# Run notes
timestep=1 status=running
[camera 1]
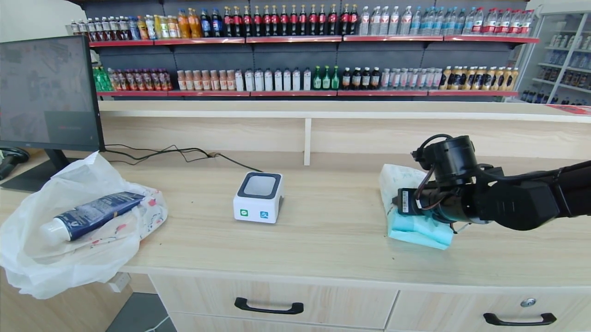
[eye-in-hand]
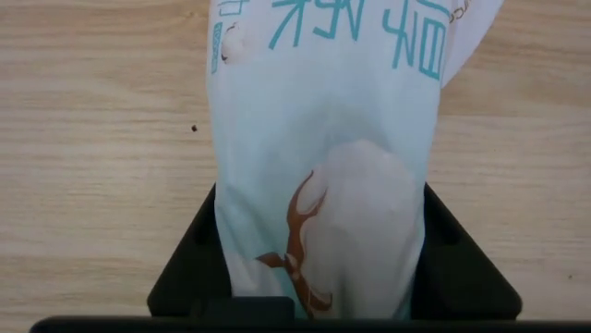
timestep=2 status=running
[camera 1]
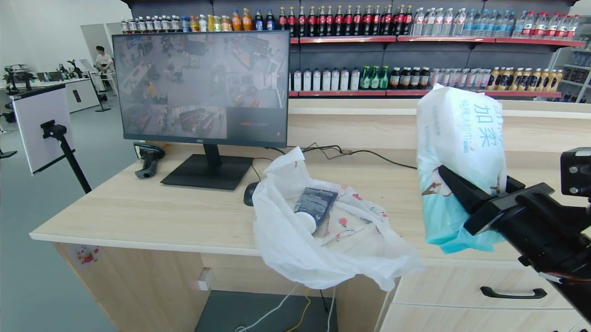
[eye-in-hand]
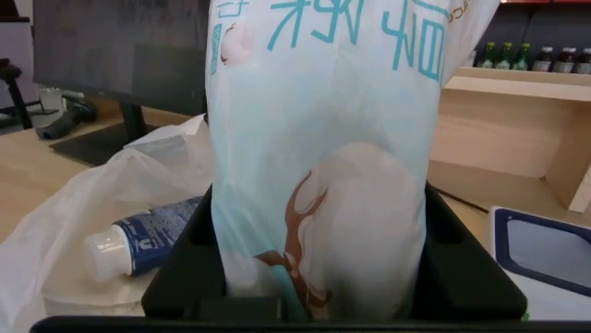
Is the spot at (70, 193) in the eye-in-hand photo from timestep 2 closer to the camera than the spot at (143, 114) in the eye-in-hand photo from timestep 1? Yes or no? No.
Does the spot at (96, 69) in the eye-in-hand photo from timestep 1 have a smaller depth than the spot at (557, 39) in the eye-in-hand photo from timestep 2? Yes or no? Yes.
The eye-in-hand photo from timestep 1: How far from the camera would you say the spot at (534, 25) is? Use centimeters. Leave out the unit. 17
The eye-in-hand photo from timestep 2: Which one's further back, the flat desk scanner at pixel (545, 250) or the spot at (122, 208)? spot at (122, 208)
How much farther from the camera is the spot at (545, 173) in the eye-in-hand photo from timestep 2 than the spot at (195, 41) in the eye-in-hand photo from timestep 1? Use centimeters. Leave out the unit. 34
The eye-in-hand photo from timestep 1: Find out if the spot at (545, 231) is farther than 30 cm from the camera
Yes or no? No.
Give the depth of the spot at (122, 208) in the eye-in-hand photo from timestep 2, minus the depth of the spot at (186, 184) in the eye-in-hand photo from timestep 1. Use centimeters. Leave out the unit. 21
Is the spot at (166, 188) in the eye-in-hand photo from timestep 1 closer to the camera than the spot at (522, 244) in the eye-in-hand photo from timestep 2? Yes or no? Yes.
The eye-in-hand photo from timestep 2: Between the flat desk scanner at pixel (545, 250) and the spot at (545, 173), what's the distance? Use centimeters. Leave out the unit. 32
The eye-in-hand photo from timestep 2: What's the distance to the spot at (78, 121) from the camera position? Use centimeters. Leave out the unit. 73
